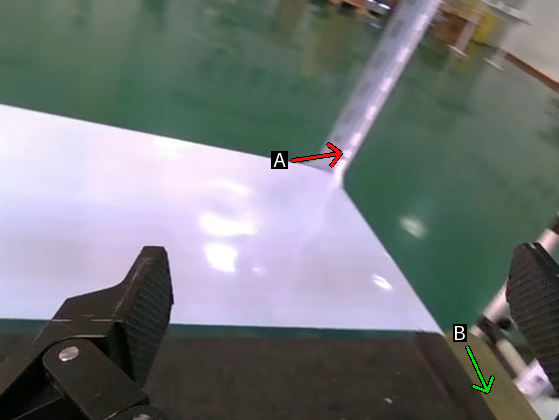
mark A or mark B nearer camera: Mark B.
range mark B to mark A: 50.2 cm.
